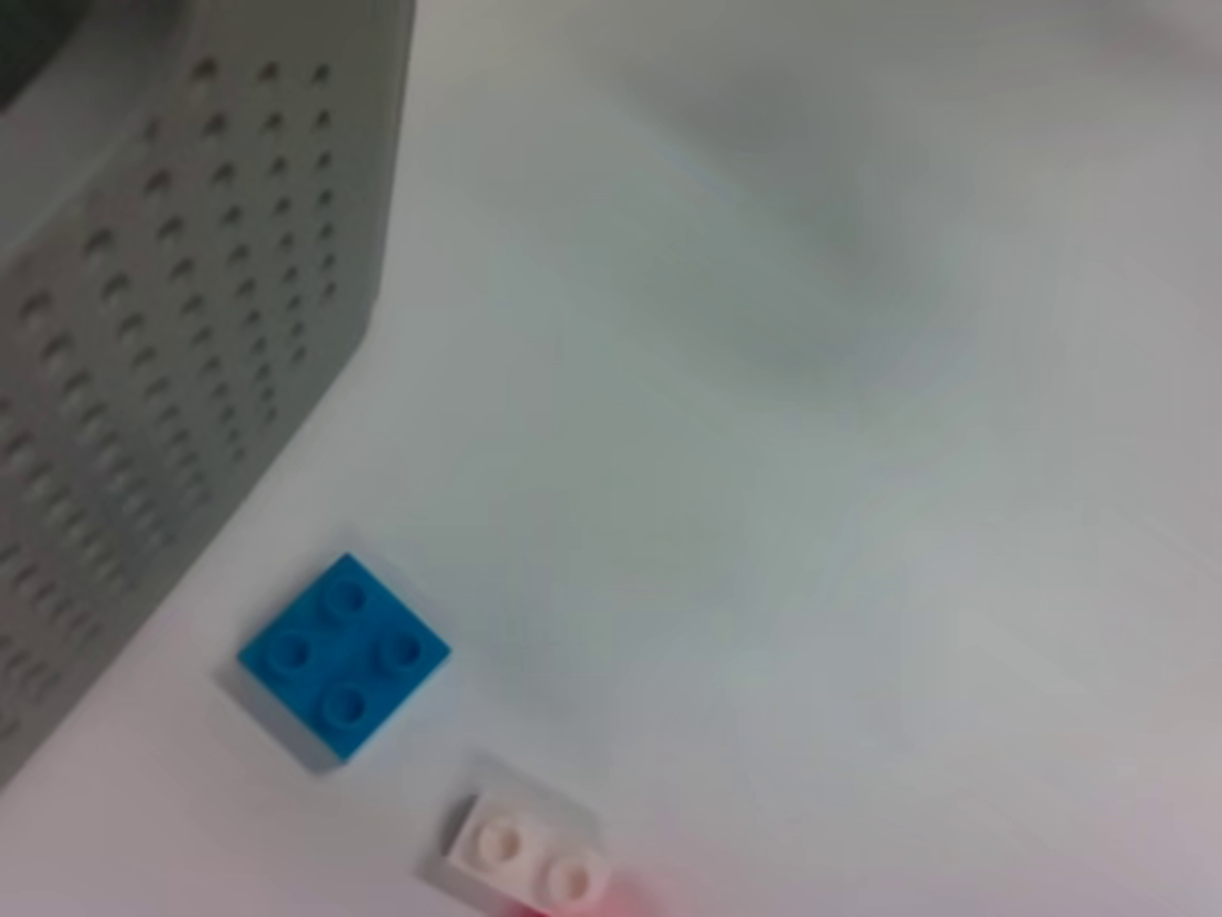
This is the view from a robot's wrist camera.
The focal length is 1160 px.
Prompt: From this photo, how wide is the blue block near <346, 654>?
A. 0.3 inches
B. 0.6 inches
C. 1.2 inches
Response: C.

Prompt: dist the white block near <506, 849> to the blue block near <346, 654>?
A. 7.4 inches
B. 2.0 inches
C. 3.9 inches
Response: B.

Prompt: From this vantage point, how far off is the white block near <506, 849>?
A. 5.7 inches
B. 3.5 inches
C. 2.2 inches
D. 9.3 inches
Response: D.

